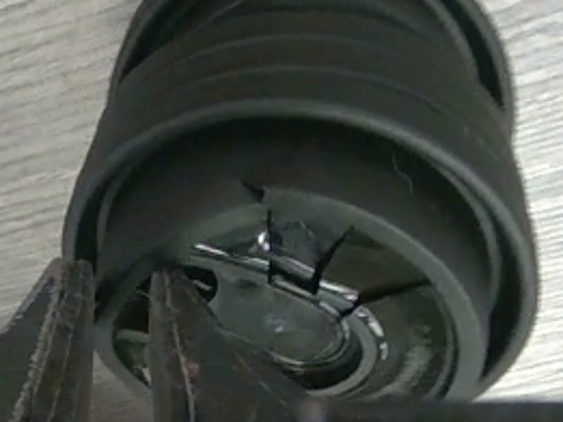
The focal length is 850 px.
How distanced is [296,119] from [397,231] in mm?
24

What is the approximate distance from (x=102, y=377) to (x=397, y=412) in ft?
0.735

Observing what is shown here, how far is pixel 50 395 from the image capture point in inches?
3.39

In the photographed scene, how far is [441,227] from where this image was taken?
0.461 feet

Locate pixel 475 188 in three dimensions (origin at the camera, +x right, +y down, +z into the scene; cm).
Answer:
(3.0, -0.4, 14.3)

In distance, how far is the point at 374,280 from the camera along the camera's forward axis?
0.148 meters

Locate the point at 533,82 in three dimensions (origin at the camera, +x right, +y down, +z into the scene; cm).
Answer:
(5.8, -3.0, 20.9)

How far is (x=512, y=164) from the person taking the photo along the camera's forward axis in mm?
154

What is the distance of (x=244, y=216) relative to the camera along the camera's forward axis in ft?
0.443

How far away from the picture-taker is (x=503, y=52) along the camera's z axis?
0.636ft

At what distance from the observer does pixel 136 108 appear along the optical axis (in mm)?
148

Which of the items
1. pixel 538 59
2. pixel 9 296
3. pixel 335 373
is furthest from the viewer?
pixel 9 296

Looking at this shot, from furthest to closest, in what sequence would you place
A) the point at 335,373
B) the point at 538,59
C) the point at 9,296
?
1. the point at 9,296
2. the point at 538,59
3. the point at 335,373

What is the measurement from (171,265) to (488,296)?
0.053 m

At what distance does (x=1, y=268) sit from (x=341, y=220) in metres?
0.126

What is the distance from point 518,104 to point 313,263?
3.52 inches

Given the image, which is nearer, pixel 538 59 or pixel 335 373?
pixel 335 373

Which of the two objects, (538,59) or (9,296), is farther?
(9,296)

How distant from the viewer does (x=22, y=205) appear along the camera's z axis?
0.218 m

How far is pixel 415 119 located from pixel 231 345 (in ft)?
0.181

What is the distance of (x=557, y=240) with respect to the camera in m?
0.232

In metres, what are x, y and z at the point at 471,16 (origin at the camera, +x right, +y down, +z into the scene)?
(0.039, -0.041, 0.185)
